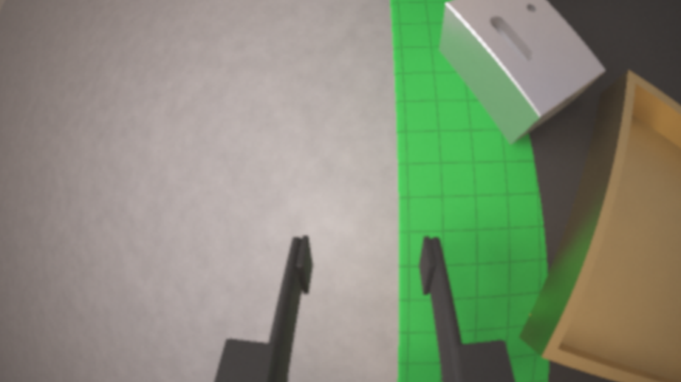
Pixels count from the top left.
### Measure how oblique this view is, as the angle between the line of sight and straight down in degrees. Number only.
13

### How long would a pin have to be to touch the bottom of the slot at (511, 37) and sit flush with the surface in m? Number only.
0.008

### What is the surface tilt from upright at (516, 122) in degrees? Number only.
0

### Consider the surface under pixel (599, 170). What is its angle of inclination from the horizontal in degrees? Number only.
90

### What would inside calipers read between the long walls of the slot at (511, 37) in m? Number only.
0.009

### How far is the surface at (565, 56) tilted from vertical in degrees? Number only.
90

